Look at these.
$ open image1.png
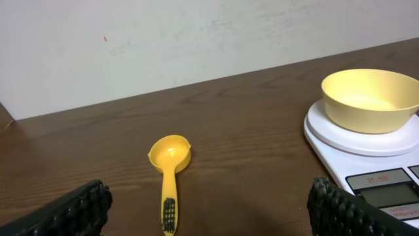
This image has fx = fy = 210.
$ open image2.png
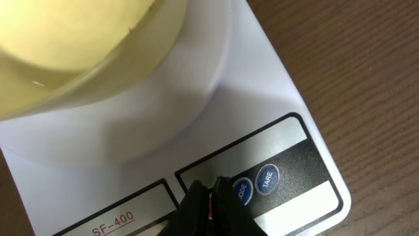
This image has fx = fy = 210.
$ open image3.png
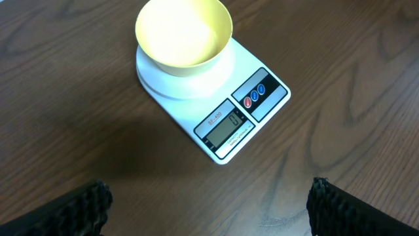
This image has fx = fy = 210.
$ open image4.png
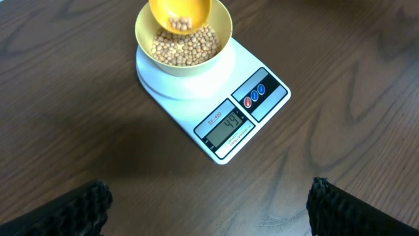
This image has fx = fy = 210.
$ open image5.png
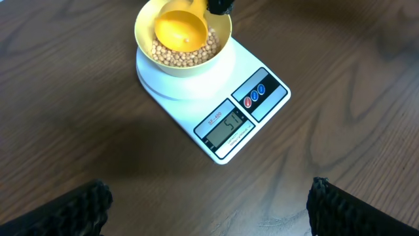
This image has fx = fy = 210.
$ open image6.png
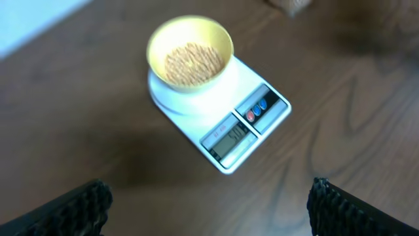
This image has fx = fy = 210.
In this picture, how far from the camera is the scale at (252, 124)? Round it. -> I'd estimate 0.32 meters.
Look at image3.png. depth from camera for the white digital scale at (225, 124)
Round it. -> Approximately 0.29 meters.
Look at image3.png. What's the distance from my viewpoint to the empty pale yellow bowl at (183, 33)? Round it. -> Its depth is about 0.30 meters.
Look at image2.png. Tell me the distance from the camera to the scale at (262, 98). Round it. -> Depth: 0.10 meters.
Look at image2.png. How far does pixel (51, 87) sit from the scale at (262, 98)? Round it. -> Around 0.10 meters, point to point.
